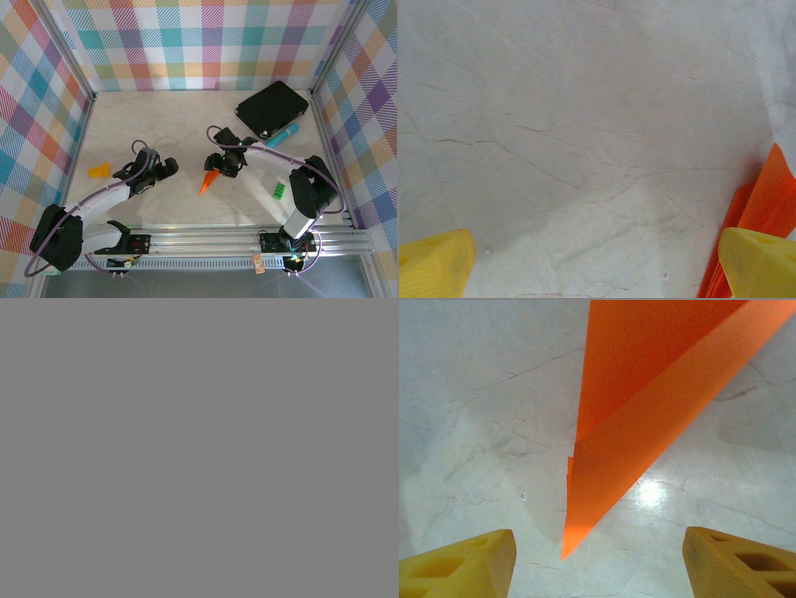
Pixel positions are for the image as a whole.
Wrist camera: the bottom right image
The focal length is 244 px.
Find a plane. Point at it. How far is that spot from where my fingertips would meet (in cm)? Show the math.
Where the fingertips would meet: pixel (598, 541), depth ≈ 9.3 cm
Plane: pixel (647, 405), depth ≈ 12.2 cm
Forward = object depth - fingertip depth = 12.2 - 9.3 = 2.9 cm
Right of the fingertips ≈ 2.5 cm
Down from the fingertips ≈ -5.7 cm
Straight-line distance = sqrt(forward^2 + right^2 + down^2) = sqrt(2.9^2 + 2.5^2 + (-5.7)^2) = 6.9 cm
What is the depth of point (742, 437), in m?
0.115
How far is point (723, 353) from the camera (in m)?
0.104
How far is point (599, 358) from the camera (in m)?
0.123
